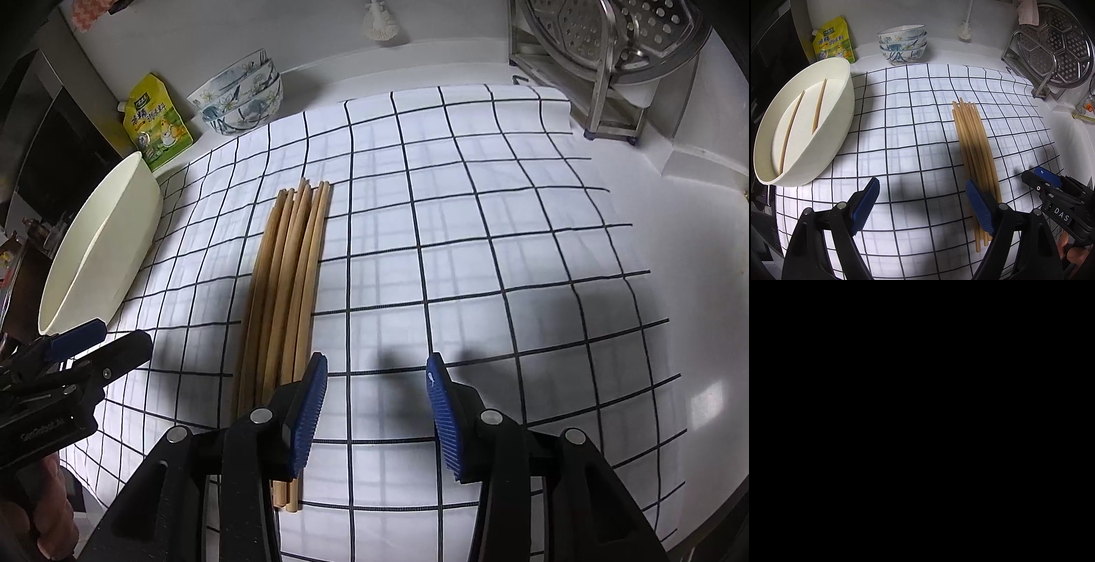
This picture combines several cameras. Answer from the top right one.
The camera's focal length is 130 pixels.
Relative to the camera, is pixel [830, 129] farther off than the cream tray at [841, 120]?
No
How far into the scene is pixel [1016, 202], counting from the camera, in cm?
16.3 centimeters
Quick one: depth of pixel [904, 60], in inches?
10.3 inches
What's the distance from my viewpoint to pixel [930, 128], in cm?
21.3 centimeters
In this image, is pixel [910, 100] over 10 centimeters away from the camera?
Yes
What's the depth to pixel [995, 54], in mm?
362 millimeters
